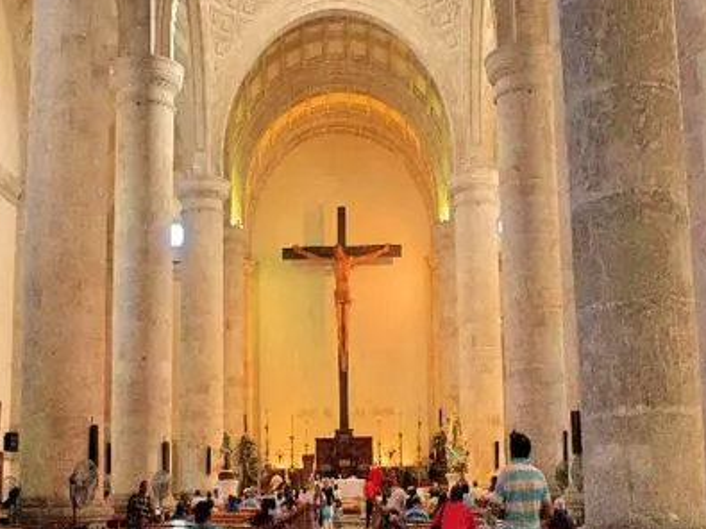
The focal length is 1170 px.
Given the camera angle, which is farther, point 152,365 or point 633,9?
point 152,365

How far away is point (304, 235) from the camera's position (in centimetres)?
4685

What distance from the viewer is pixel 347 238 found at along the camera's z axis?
4691cm

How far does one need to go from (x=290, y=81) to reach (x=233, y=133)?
3.64 meters

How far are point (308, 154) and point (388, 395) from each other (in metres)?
10.2

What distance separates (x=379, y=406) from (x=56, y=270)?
32.4 m

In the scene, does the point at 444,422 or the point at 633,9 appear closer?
the point at 633,9

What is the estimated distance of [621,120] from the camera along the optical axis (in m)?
6.50

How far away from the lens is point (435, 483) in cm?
2975

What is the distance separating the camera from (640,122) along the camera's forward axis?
6484mm

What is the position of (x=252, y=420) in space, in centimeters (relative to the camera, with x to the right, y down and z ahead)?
(-378, 589, 4438)

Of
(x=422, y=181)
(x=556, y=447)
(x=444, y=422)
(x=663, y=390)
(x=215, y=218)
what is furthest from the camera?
(x=422, y=181)

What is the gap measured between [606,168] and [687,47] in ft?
15.9

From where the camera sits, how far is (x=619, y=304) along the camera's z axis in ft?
20.6

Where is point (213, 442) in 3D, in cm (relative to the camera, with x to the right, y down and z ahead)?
(-345, 439, 2905)

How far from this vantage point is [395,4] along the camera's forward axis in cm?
3350

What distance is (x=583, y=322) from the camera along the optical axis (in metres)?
6.48

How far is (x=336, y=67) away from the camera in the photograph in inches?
1582

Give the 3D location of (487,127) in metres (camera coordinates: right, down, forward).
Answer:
(3.83, -3.91, 33.60)

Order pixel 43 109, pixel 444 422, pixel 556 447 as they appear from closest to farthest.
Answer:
pixel 43 109, pixel 556 447, pixel 444 422

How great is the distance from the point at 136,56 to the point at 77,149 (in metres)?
7.24

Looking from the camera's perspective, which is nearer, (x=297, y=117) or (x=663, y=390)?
(x=663, y=390)

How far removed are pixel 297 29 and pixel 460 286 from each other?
34.3ft
